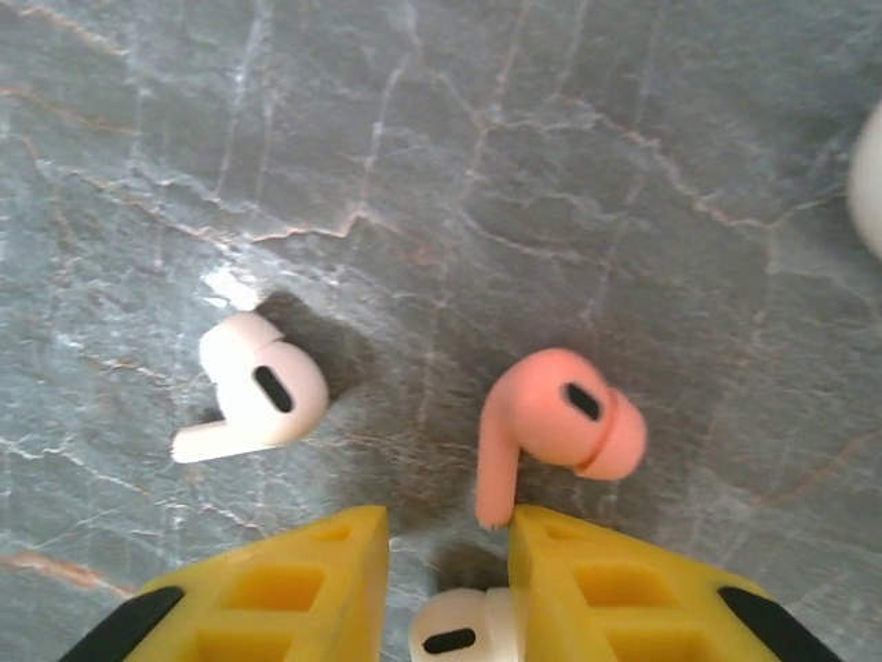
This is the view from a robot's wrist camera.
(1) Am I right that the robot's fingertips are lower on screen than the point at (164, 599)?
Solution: No.
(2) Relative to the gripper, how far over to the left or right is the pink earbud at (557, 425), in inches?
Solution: Laterally, the pink earbud at (557, 425) lies away from the gripper tips by 0.6 inches to the right.
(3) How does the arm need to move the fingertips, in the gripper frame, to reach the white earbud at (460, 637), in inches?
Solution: I can touch the white earbud at (460, 637) with my fingertips by moving 0.1 inches to the right, 0.6 inches down and 0.4 inches back.
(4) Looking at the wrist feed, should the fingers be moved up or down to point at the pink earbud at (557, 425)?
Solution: To be aimed dead at the pink earbud at (557, 425), I should move in my camera view up.
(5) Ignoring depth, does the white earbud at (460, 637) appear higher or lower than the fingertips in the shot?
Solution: In the shot, the white earbud at (460, 637) appears lower than the fingertips.
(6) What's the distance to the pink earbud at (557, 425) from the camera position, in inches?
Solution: The range from the camera to the pink earbud at (557, 425) is 2.9 inches.
